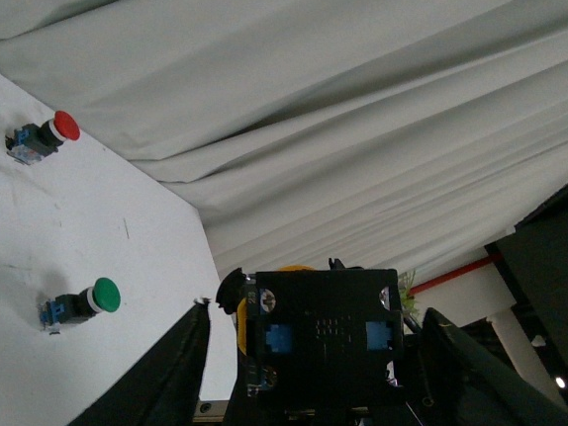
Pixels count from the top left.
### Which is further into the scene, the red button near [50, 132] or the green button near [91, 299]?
the red button

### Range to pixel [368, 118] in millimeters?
814 mm

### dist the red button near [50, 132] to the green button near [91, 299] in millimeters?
205 mm

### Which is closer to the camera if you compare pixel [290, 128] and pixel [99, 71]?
pixel [99, 71]

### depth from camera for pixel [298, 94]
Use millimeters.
700 mm

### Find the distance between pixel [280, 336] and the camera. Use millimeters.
101 mm

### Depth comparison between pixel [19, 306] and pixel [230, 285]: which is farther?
pixel [19, 306]

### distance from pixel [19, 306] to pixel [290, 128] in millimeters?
529 mm

